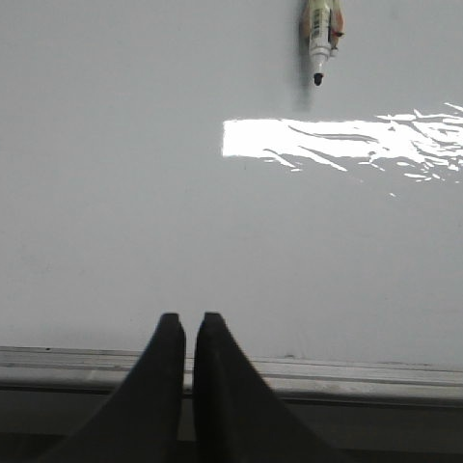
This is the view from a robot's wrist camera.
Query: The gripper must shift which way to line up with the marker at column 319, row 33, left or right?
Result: right
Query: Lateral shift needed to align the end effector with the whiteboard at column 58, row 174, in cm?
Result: left 8.6 cm
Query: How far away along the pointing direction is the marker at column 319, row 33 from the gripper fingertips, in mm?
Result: 252 mm
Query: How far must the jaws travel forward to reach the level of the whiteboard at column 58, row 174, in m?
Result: 0.209 m
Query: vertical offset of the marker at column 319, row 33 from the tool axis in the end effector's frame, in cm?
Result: up 7.2 cm
